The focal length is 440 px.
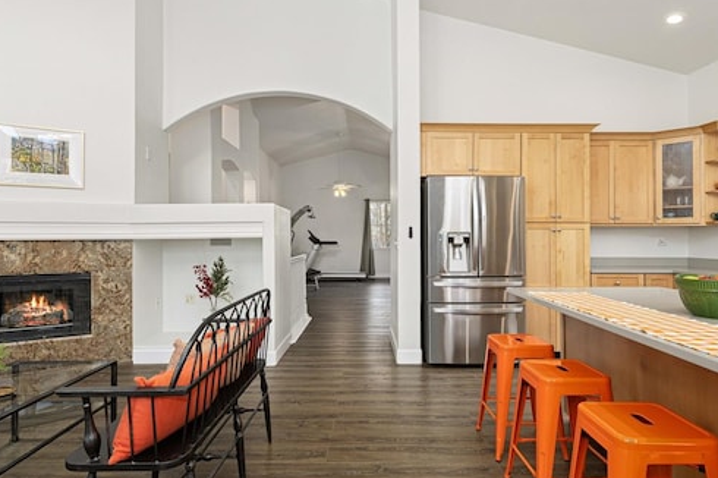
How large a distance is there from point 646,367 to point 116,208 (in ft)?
14.1

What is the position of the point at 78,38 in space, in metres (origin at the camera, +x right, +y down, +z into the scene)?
(-2.63, -1.88, 4.14)

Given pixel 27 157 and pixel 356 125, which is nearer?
pixel 27 157

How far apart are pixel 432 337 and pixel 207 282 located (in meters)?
2.33

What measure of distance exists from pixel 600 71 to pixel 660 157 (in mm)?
1211

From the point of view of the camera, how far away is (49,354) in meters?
4.02

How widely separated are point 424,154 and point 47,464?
370 centimetres

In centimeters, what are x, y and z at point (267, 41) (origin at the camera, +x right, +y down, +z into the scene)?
(-101, -218, 483)

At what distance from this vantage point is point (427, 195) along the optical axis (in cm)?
414

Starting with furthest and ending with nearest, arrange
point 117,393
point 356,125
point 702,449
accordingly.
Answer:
1. point 356,125
2. point 117,393
3. point 702,449

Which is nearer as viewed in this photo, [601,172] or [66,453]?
[66,453]

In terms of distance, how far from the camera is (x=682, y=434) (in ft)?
4.28

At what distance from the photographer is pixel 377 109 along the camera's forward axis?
4.84 meters

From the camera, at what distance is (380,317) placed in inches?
261

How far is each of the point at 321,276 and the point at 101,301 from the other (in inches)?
327

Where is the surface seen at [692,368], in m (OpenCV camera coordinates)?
(1.30, 0.51, 1.69)

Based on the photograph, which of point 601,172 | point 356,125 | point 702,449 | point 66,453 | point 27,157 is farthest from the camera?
point 356,125

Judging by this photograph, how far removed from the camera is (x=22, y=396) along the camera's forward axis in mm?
2194

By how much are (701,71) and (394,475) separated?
17.6 feet

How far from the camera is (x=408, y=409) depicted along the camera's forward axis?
3.05m

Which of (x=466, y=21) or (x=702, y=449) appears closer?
(x=702, y=449)

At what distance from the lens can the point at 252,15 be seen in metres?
4.83

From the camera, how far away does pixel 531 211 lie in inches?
174
